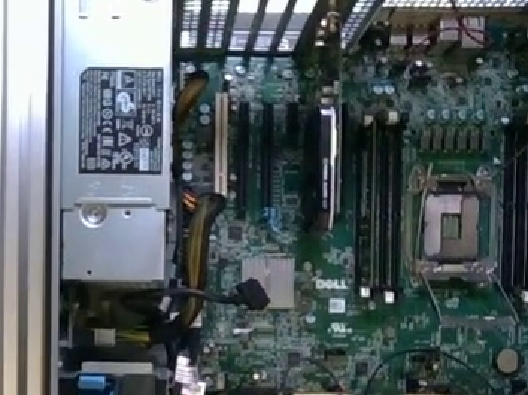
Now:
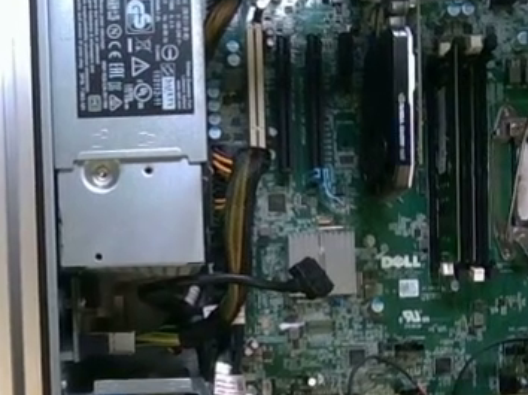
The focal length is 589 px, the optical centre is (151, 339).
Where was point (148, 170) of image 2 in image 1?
[127, 213]
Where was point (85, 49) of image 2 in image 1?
[86, 125]
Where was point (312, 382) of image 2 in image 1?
[256, 376]
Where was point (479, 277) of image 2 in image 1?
[389, 300]
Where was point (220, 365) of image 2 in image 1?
[180, 358]
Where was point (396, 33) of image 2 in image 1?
[323, 112]
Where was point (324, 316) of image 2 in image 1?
[268, 324]
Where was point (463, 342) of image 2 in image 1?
[378, 350]
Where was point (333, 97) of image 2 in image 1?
[282, 152]
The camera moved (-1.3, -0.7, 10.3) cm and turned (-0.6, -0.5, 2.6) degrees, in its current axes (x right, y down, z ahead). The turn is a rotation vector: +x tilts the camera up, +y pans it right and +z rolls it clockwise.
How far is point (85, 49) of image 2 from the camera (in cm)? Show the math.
In image 1: (86, 125)
Lens distortion: small
Corrected for the turn = (86, 125) rotated by (0.6, 0.5, -2.6) degrees = (81, 121)
Shift in y = 121 − 49 = 72 px
Pixels from centre = 121 − 339 = -218 px
Depth = (focal length × move down − pixels from centre × move ahead) / shift = (589 × (-0.7) − (-218) × 10.3) / 72 = (-412.3 − (-2245.4)) / 72 = 1833.1 / 72 = 25.5 cm
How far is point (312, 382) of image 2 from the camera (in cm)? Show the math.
In image 1: (256, 376)
Lens distortion: small
Corrected for the turn = (256, 376) rotated by (0.6, 0.5, -2.6) degrees = (263, 365)
Shift in x = 263 − 312 = -49 px
Pixels from centre = 263 − 151 = 112 px
Depth = (focal length × move right − pixels from centre × move ahead) / shift = (589 × (-1.3) − 112 × 10.3) / (-49) = (-765.7 − 1153.6) / (-49) = -1919.3 / (-49) = 39.2 cm
